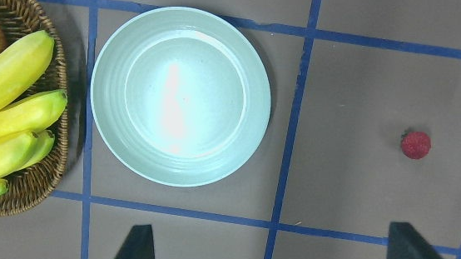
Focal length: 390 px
The breadth of the plate at [180, 90] is about 196 mm.
